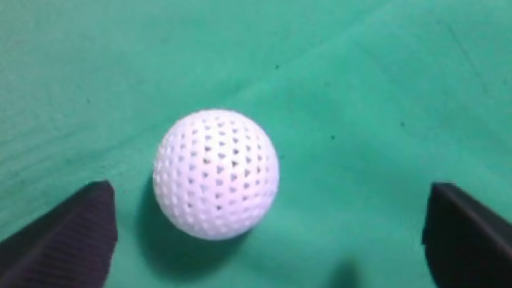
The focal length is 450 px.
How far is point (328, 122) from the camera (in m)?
0.172
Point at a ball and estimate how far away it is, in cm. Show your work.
Location: (216, 174)
Edges: (153, 174), (279, 174)
Size in the image = 279 − 153 = 126 px
Actual size ≈ 3.8 cm
Distance = focal length × actual size ÷ size in the image = 450 × 3.8 ÷ 126 = 13.6 cm
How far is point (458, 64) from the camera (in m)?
0.174
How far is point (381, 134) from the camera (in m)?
0.173
